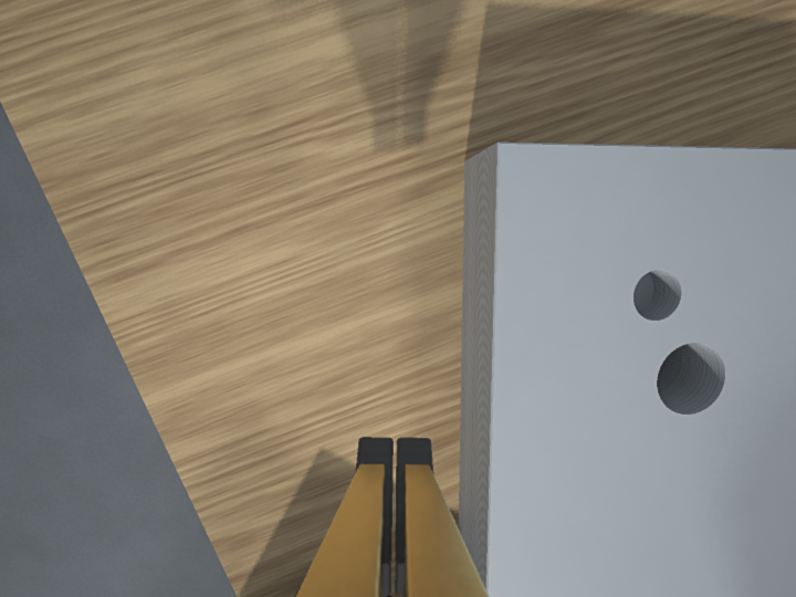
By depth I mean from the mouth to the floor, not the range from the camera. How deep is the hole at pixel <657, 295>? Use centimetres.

1.3 cm

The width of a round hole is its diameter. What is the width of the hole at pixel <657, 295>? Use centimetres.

1.6 cm

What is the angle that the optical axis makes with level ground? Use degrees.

80 deg

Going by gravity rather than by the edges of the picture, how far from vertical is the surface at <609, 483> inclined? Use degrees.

90 deg

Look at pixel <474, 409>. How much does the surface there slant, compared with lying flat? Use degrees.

90 deg

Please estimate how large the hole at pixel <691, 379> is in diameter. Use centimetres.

2.4 cm

